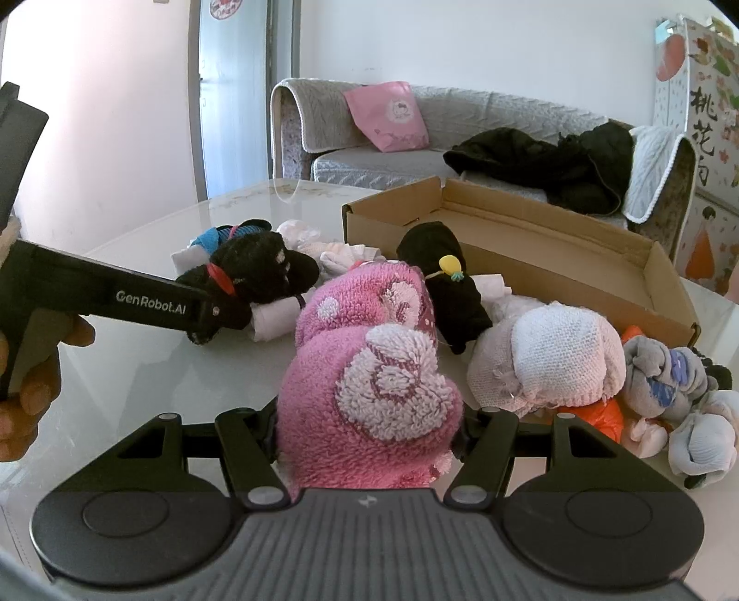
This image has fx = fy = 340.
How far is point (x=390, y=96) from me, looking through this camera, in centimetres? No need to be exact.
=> 136 centimetres
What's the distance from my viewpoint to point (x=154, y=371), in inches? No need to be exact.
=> 8 inches
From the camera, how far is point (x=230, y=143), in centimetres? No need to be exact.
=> 205 centimetres
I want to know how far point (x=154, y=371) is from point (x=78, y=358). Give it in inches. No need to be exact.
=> 3 inches
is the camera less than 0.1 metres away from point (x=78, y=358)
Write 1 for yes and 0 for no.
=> 0
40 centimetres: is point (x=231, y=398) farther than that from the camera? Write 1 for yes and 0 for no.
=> 0
